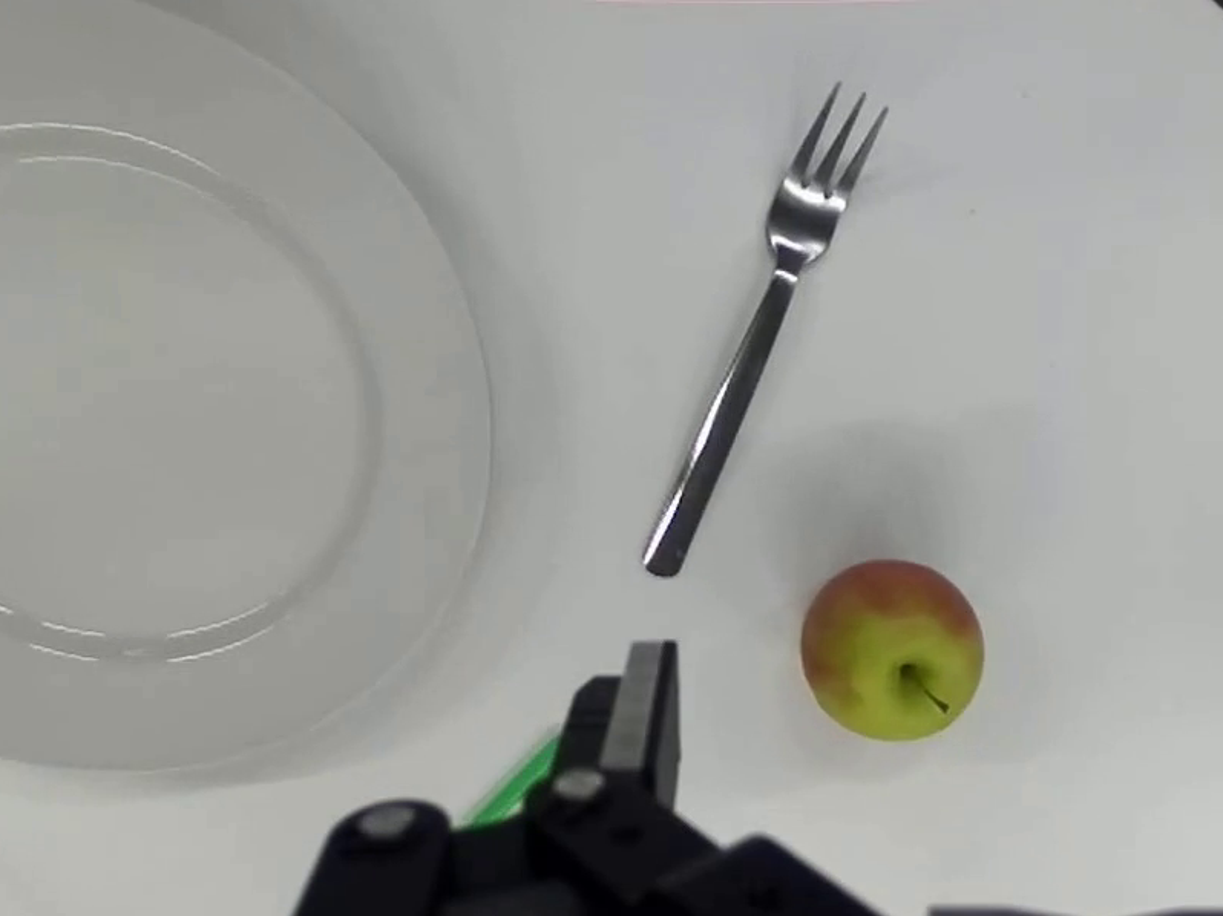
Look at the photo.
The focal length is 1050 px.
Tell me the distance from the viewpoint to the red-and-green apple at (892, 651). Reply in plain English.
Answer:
I'd estimate 36.9 cm.
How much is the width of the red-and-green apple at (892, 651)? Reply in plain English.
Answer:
The red-and-green apple at (892, 651): about 6.6 cm.
